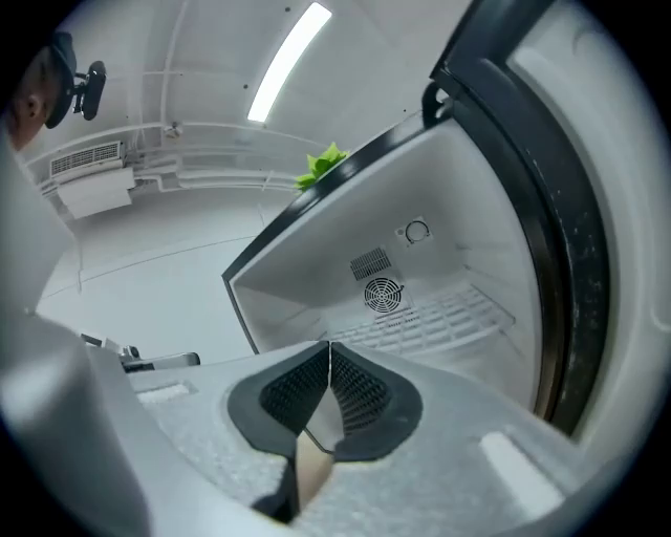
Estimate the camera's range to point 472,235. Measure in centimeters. 16.9 centimeters
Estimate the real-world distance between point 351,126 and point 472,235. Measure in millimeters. 3643 millimeters
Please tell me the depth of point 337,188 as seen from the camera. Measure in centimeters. 14.2 centimeters
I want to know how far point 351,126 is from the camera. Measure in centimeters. 255.3 centimeters
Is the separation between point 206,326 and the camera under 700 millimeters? no
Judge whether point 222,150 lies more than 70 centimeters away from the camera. yes
